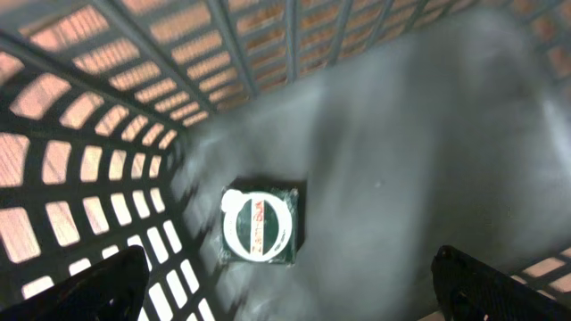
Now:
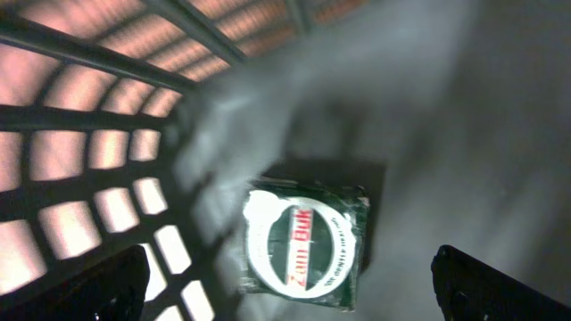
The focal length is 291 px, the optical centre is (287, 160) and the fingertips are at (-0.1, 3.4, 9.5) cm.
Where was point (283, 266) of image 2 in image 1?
[247, 240]
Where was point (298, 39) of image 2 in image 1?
[249, 101]
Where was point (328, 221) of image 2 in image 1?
[274, 206]
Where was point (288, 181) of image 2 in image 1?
[247, 185]
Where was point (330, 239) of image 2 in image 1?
[276, 218]
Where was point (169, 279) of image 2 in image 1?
[171, 254]
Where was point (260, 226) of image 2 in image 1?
[231, 214]
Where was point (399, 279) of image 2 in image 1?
[324, 248]
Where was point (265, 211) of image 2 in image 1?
[234, 204]
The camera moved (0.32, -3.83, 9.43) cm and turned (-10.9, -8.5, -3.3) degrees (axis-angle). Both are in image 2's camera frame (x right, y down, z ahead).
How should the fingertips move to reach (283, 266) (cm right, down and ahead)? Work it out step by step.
Same point in image 1: (247, 240)
Lens distortion: small
Without the rotation = (247, 240) rotated by (10.9, 8.5, 3.3) degrees = (288, 181)
Parallax in y = 181 - 266 = -85 px
Pixels from centre = 181 - 160 = 21 px
Depth = (focal length × move down - pixels from centre × move ahead) / parallax = (291 × (-3.83) - 21 × 9.43) / (-85) = (-1114.53 - 198.03) / (-85) = -1312.56 / (-85) = 15.4 cm
Right of the camera = (x - centre x) × depth / focal length = (283 - 287) × 15.4 / 291 = -0.2 cm
Down from the camera = (y - centre y) × depth / focal length = (266 - 160) × 15.4 / 291 = 5.6 cm
From the fingertips = (right, down, depth) - fingertips = (-0.2, 5.6, 15.4) - (-0.1, 3.4, 9.5) = (-0.1, 2.2, 5.9) cm
Between the fingers? no
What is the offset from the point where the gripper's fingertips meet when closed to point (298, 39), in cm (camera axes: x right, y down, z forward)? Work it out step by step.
Same point in image 1: (249, 101)
Lens distortion: small
Without the rotation = (249, 101) rotated by (10.9, 8.5, 3.3) degrees = (297, 40)
Parallax in x = 297 - 298 = -1 px, too small to triangulate
Depth ≈ 15.2 cm
Right of the camera = (x - centre x) × depth / focal length = (298 - 287) × 15.2 / 291 = 0.6 cm
Down from the camera = (y - centre y) × depth / focal length = (39 - 160) × 15.2 / 291 = -6.3 cm
From the fingertips = (right, down, depth) - fingertips = (0.6, -6.3, 15.2) - (-0.1, 3.4, 9.5) = (0.7, -9.7, 5.7) cm
Between the fingers? no
